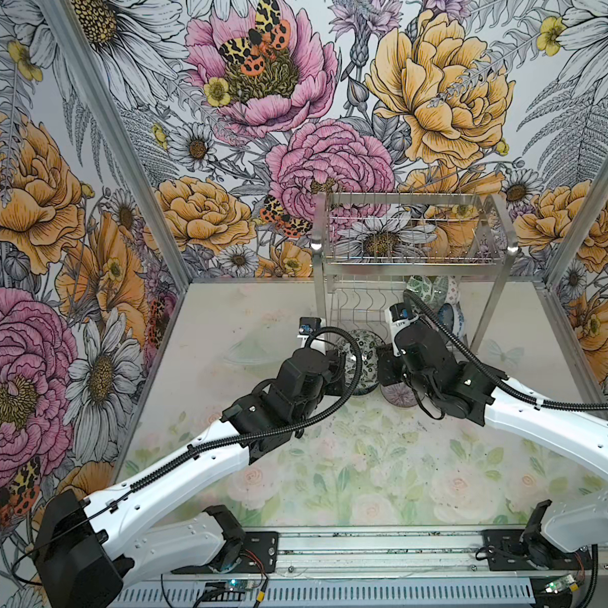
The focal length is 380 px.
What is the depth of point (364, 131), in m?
0.91
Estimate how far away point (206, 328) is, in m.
1.10
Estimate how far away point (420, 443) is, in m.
0.90
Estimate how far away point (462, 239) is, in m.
1.16
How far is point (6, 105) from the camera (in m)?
0.62
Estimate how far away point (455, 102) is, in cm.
87.2
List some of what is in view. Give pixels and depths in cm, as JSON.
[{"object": "white vented cable duct", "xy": [493, 592], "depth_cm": 71.9}]
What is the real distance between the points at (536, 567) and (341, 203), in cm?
92.9
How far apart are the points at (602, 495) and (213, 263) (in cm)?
112.1
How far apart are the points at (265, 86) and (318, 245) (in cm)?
39.8
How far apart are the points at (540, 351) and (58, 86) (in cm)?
125.4
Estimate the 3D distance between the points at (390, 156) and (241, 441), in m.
0.76
